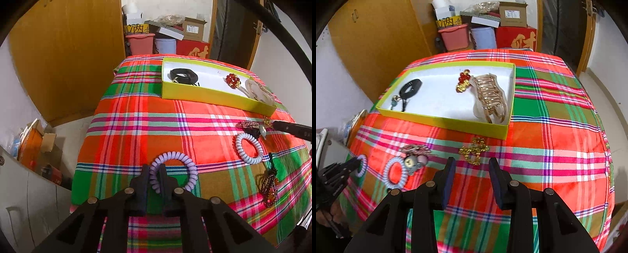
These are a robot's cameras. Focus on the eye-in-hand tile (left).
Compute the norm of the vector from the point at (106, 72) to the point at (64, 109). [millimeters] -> 469 mm
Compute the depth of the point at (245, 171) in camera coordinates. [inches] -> 4.8 in
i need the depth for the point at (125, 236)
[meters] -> 0.045 m
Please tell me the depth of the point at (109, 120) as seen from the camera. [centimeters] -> 17.0 cm
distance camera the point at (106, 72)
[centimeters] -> 62.7 cm
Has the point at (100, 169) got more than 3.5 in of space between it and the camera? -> yes
